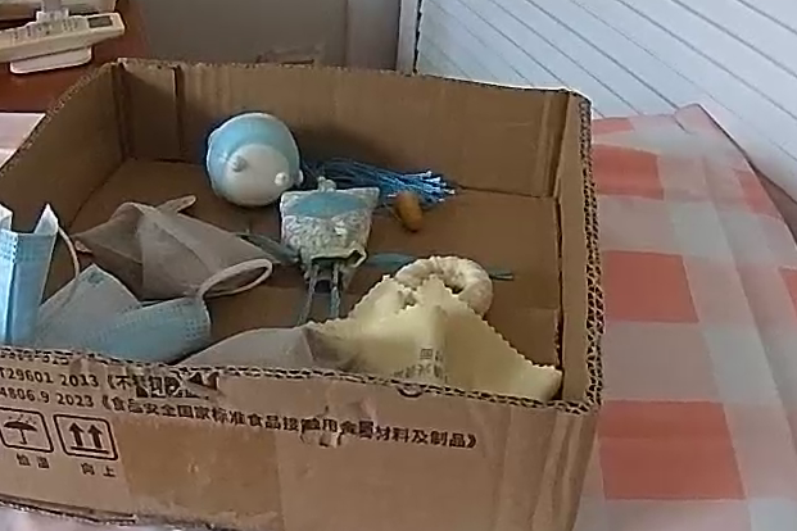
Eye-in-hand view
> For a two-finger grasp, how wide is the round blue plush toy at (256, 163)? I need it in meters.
Best guess: 0.046 m.
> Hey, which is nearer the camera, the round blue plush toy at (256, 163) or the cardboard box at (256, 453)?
The cardboard box is nearer the lens.
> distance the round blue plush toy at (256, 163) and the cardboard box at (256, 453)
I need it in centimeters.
I get 19.6 cm.
